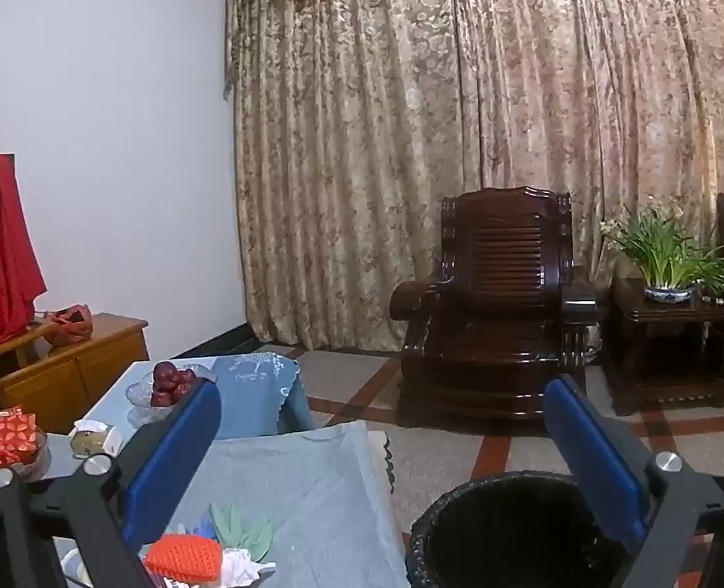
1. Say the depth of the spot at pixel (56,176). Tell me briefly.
It's about 5.0ft away.
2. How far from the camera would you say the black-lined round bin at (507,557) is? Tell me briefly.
Depth: 1.9ft.
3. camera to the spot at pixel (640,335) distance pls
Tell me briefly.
Depth: 4.6ft.
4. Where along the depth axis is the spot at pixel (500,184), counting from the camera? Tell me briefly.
Roughly 6.7ft from the viewpoint.
